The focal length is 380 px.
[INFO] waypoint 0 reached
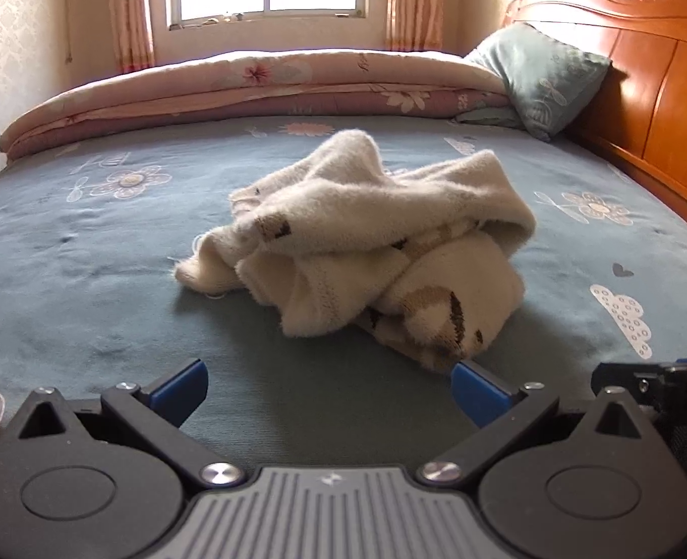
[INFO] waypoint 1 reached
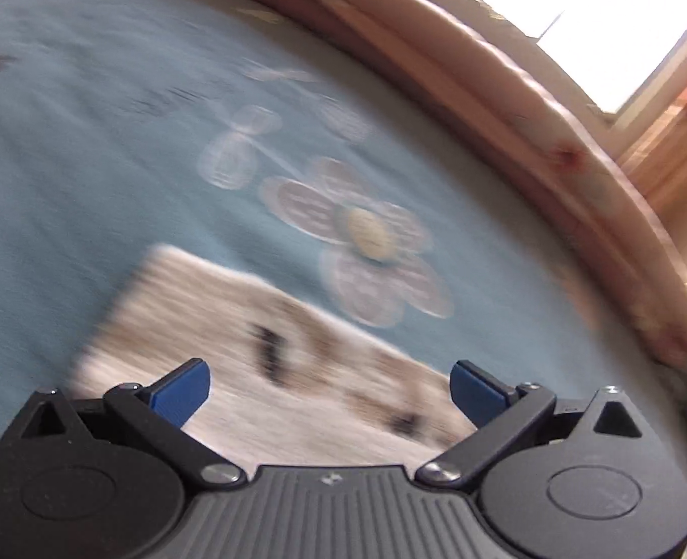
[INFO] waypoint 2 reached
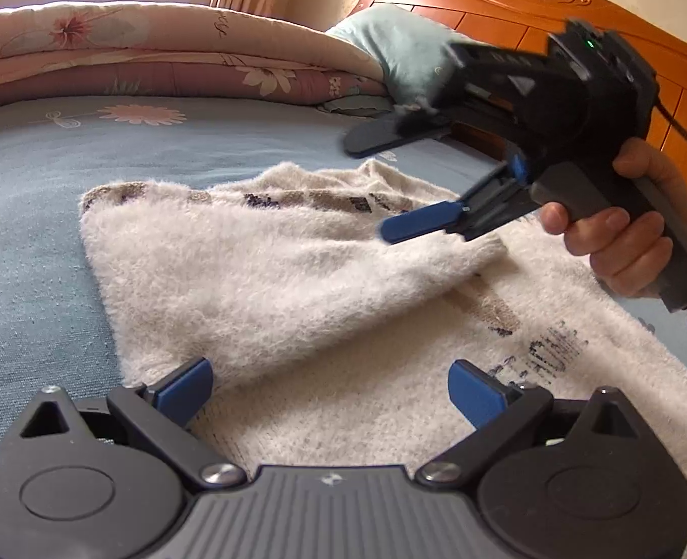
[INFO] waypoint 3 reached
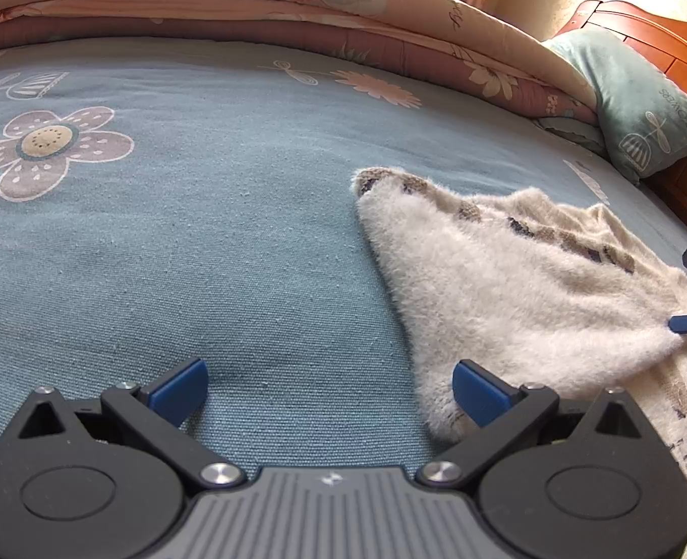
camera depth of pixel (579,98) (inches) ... 31.2
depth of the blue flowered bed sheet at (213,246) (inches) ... 7.9
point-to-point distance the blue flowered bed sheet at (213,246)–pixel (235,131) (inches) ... 6.2
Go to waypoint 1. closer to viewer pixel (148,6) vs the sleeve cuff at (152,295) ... sleeve cuff at (152,295)
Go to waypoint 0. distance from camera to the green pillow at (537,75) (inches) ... 38.4
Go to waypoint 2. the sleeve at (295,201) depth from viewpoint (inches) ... 12.0
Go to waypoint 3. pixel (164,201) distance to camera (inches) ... 8.5
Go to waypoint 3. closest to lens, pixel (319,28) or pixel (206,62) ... pixel (206,62)
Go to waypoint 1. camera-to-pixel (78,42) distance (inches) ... 10.1
